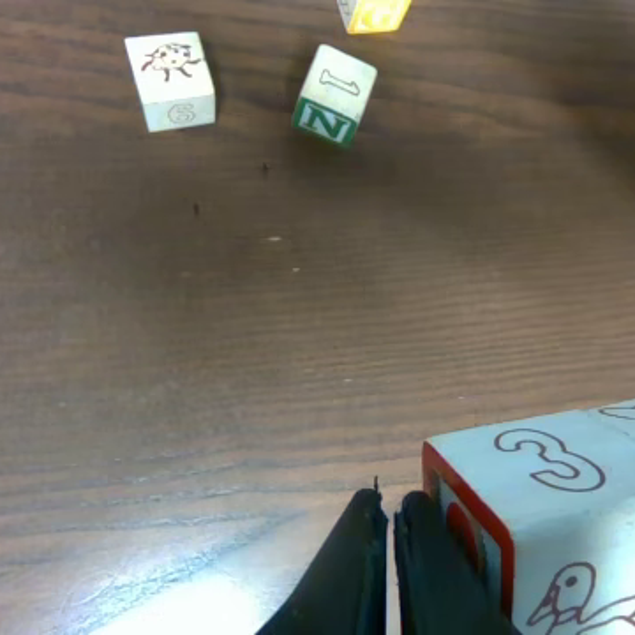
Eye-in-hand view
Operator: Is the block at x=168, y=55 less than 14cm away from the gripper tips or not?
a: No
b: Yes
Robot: a
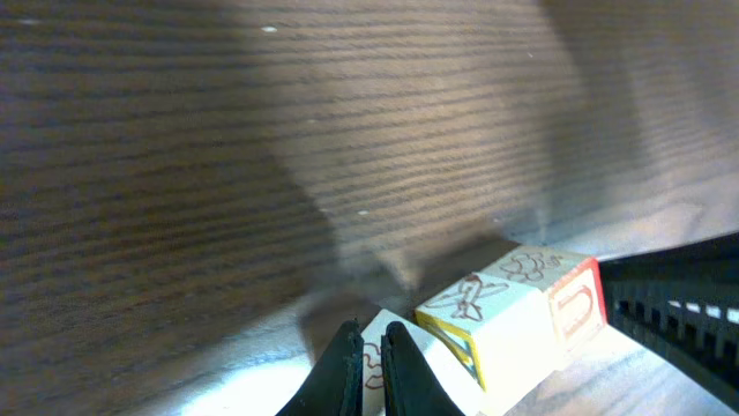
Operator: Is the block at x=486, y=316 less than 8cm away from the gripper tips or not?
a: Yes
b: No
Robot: a
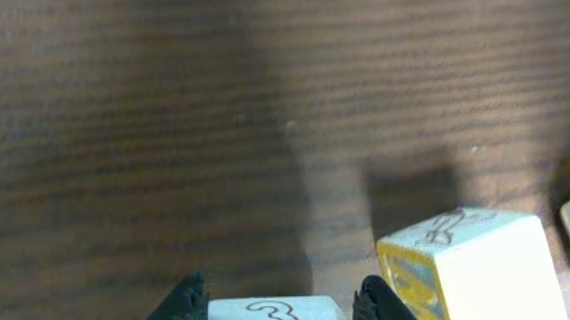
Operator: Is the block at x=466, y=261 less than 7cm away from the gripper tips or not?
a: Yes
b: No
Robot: a
